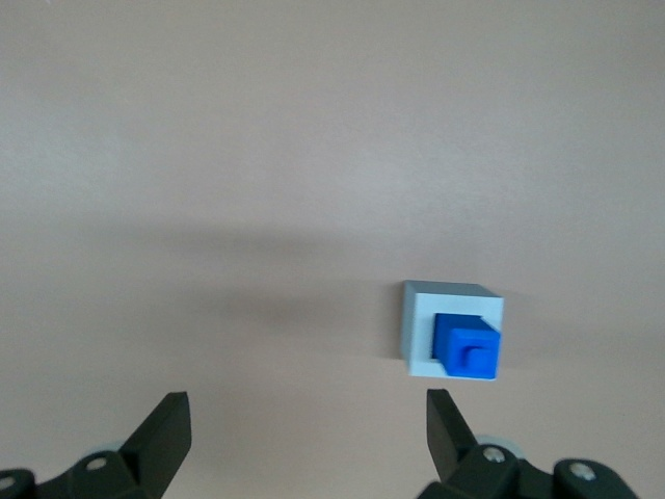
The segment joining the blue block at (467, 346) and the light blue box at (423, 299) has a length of 7 cm.
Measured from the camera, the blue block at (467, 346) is 36 cm away.
